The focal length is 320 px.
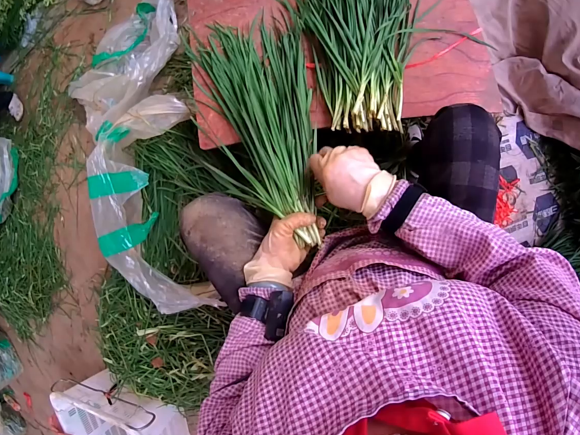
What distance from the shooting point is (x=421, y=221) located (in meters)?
0.374

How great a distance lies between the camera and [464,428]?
0.410 ft

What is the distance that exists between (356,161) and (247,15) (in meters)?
0.394

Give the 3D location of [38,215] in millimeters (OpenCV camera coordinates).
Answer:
(-1212, -16, 1176)

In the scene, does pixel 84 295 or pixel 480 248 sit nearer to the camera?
pixel 480 248

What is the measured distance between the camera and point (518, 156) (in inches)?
30.32

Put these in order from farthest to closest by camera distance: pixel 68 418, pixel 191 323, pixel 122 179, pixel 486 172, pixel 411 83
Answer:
1. pixel 68 418
2. pixel 191 323
3. pixel 122 179
4. pixel 411 83
5. pixel 486 172

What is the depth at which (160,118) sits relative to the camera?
69.5cm

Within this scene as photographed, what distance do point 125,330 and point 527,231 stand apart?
126.6 centimetres

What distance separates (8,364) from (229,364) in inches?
84.59

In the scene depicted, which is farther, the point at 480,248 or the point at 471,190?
the point at 471,190

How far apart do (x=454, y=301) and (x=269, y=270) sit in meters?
0.294

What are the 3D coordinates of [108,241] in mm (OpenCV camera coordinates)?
(-418, 53, 643)

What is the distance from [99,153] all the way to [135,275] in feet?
0.974

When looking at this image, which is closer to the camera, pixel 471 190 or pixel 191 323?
pixel 471 190

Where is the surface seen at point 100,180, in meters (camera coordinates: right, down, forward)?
(-0.427, -0.086, 0.622)

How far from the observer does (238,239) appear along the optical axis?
1.643 feet

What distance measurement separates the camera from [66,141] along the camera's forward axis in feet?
3.597

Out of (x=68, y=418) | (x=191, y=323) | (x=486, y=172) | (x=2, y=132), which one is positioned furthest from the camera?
(x=2, y=132)

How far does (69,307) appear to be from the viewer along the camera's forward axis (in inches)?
46.59

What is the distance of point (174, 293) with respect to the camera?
68.4cm

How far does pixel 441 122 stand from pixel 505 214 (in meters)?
0.571

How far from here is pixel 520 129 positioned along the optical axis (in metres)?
0.764
